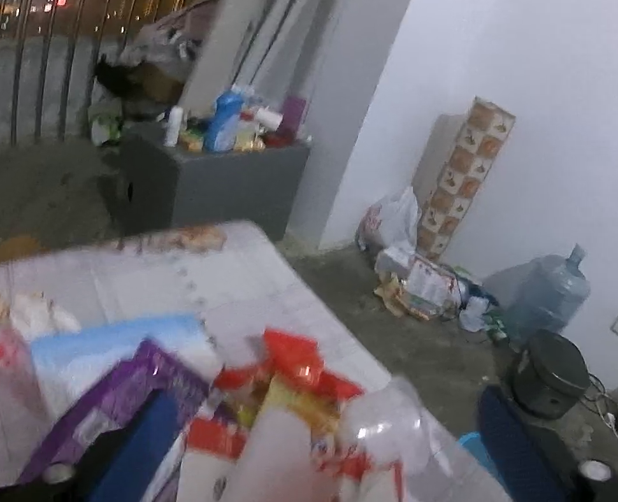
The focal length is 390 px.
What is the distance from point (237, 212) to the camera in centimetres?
123.6

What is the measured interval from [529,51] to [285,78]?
3.453 feet

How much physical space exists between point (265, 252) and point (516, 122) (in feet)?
4.676

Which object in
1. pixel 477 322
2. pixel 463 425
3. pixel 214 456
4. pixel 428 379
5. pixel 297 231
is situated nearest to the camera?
pixel 214 456

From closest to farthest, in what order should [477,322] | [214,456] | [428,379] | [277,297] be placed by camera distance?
1. [214,456]
2. [277,297]
3. [428,379]
4. [477,322]

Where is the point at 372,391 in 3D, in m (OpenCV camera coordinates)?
(0.066, 0.147, 0.390)

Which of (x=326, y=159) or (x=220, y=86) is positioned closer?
(x=220, y=86)

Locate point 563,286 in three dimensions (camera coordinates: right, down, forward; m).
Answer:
(0.955, 0.116, 1.250)

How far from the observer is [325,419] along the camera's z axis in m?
0.326

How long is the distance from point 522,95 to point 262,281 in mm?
1512

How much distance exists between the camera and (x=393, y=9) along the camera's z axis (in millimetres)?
1138

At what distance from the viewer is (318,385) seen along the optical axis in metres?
0.355

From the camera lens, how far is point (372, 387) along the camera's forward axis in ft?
1.295

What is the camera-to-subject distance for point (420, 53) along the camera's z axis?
1.282 metres

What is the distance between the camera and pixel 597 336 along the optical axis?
1.338m

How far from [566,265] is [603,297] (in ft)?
0.930

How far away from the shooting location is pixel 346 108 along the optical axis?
1.347m

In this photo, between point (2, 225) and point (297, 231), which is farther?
point (297, 231)

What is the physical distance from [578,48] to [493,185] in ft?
2.482

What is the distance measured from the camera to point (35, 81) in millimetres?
1598

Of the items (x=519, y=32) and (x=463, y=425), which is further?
(x=519, y=32)

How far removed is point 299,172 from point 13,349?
1.188 meters

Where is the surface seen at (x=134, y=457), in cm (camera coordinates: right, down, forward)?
(-4.4, 5.0, 8.0)
